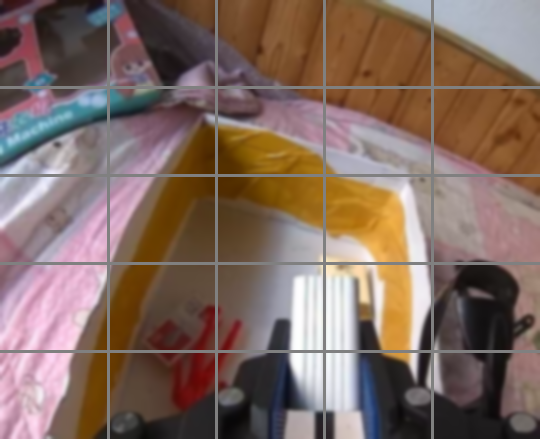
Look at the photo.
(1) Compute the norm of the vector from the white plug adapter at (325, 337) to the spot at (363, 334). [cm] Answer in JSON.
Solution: {"estimate_cm": 1.3}
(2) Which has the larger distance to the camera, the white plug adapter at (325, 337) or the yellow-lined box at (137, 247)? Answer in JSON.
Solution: {"estimate": "yellow-lined box"}
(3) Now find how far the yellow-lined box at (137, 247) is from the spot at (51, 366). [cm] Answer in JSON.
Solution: {"estimate_cm": 14.8}
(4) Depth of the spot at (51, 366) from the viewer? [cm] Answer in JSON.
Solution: {"estimate_cm": 25.2}
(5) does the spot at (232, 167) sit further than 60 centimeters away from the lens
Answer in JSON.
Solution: {"estimate": false}
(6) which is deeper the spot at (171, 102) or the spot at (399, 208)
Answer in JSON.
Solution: {"estimate": "spot at (171, 102)"}
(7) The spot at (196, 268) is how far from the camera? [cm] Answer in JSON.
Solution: {"estimate_cm": 35.0}
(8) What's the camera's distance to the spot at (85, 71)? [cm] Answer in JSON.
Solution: {"estimate_cm": 41.4}
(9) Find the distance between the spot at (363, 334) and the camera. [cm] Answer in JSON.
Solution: {"estimate_cm": 9.9}
